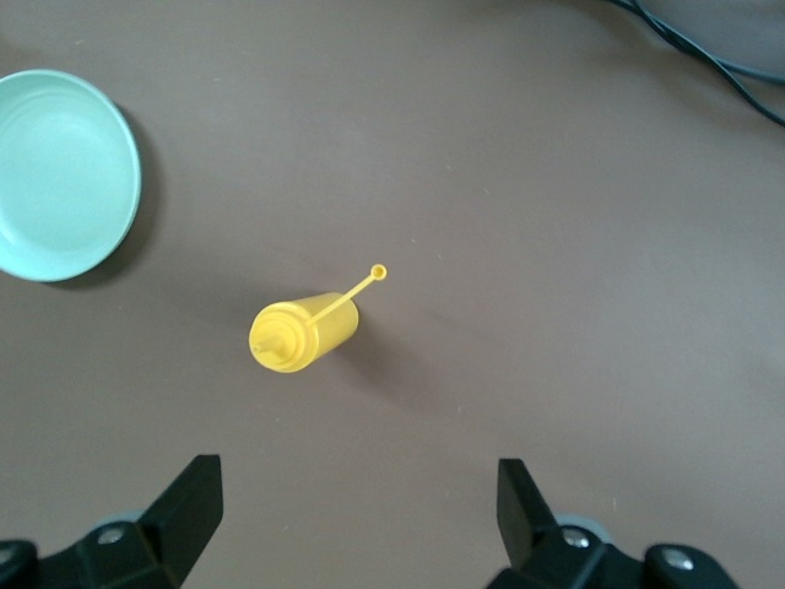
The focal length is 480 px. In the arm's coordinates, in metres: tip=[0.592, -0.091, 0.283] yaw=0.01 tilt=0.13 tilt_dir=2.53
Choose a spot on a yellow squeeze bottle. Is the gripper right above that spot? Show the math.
Yellow squeeze bottle: pixel (292, 331)
Where the gripper would land: (414, 348)
Offset right in the picture ≈ -0.068 m
Offset up in the picture ≈ 0.033 m
Picture right, in the arm's axes = (cos(yaw), sin(yaw)) = (cos(0.01), sin(0.01)) = (1.000, 0.010)
Picture up, in the arm's axes = (-sin(yaw), cos(yaw)) = (-0.010, 1.000)
Move = offset right × picture right + offset up × picture up = -0.068 × (1.000, 0.010) + 0.033 × (-0.010, 1.000) = (-0.068, 0.032) m
Goal = tip + move = (0.592, -0.091) + (-0.068, 0.032) = (0.524, -0.059) m
Distance to move = √((-0.068)² + 0.032²) = 0.075 m
Lined up (within 0.02 m)? 0.075 ≥ 0.02, so no
